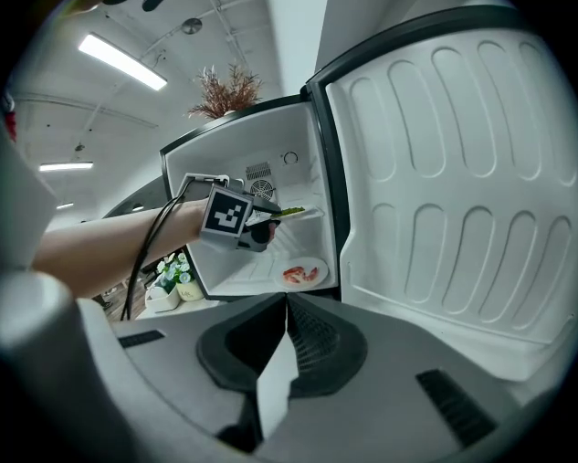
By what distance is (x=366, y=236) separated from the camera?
0.646ft

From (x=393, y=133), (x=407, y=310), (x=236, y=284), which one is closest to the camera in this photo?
(x=393, y=133)

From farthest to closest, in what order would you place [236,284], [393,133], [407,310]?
1. [236,284]
2. [407,310]
3. [393,133]

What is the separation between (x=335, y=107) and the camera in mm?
152

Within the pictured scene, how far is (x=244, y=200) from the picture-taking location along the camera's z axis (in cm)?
16.0

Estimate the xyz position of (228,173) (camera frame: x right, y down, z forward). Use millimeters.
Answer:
(-224, -213, 465)

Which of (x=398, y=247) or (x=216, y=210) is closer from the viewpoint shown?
(x=216, y=210)

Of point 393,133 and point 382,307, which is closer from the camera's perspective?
point 393,133

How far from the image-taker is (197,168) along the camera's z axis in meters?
0.366

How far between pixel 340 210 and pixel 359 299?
0.152 meters

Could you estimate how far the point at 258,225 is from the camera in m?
0.230

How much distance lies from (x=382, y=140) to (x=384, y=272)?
0.636ft

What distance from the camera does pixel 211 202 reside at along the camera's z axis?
136mm

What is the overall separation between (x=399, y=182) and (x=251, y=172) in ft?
1.456

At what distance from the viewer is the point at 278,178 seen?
45.7 centimetres

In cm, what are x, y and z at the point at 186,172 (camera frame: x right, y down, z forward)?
(-29.5, -17.0, 32.5)

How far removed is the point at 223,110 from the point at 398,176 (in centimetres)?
48.2

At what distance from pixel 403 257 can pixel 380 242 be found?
1.59 inches

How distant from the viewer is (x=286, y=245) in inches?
20.74

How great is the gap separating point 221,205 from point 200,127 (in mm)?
260

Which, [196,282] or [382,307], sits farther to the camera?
[196,282]

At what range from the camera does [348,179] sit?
18.3cm

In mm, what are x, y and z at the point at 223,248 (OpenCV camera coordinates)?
(-85, 23, 169)
